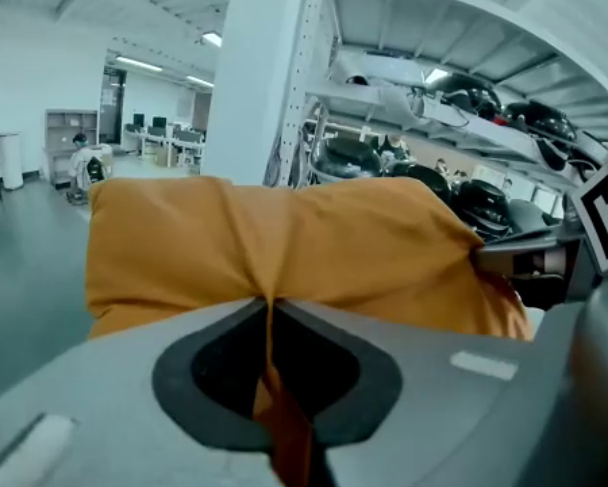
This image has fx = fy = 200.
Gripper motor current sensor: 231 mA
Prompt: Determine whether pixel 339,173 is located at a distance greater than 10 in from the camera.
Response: yep

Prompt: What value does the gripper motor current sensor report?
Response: The gripper motor current sensor reports 231 mA.

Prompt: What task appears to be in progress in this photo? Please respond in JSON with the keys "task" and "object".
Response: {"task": "gripping or lifting", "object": "orange-brown fabric item"}

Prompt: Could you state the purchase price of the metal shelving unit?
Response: The photo cannot show that.

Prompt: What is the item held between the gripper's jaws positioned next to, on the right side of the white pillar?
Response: Metal shelving holding dark, rounded objects.

